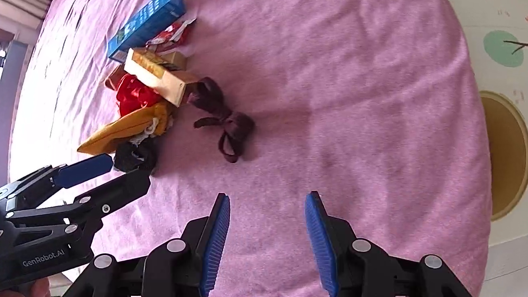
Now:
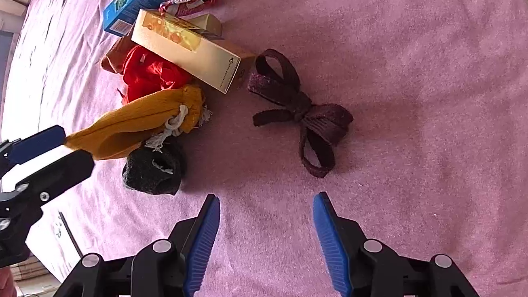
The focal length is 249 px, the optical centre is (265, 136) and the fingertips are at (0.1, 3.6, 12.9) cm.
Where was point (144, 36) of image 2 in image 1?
[132, 67]
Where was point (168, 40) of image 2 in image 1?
[146, 71]
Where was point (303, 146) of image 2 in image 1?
[223, 141]
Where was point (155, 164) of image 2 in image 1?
[133, 154]
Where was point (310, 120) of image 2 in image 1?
[225, 124]
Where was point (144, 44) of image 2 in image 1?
[131, 73]
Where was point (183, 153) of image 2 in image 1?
[155, 148]
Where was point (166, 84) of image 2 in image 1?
[143, 103]
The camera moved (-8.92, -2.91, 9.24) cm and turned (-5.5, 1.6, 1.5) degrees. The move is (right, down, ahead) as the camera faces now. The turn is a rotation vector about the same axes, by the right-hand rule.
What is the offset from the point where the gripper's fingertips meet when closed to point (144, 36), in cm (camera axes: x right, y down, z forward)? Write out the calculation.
Same point in image 1: (132, 67)
Lens distortion: too large to triangulate
Depth ≈ 21.1 cm
Right of the camera ≈ -12.0 cm
Down from the camera ≈ -9.9 cm
From the fingertips = (right, down, depth) - fingertips = (-12.0, -9.9, 21.1) - (0.1, 3.6, 12.9) = (-12.1, -13.5, 8.2) cm
Would closing now pinch that exact spot? no
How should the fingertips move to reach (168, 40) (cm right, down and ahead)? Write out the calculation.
Same point in image 1: (146, 71)
Lens distortion: too large to triangulate
Depth ≈ 20.4 cm
Right of the camera ≈ -8.9 cm
Down from the camera ≈ -8.8 cm
From the fingertips = (right, down, depth) - fingertips = (-8.9, -8.8, 20.4) - (0.1, 3.6, 12.9) = (-9.0, -12.4, 7.5) cm
Would closing now pinch that exact spot? no
